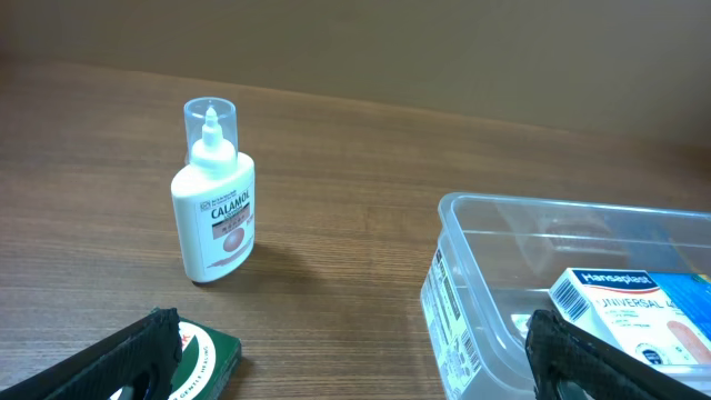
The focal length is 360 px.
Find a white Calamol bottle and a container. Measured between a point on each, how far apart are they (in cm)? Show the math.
White Calamol bottle: at (213, 183), depth ≈ 22.9 cm
Container: at (514, 239), depth ≈ 28.9 cm
Difference across the image ≈ 22.2 cm
Depth difference = 28.9 − 22.9 = 6.0 cm
Straight-line distance = √(difference across the image² + depth difference²) = √(22.2² + 6.0²) = 23.0 cm
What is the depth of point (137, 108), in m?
0.47
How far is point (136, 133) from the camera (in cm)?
42.3
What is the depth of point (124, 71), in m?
0.54
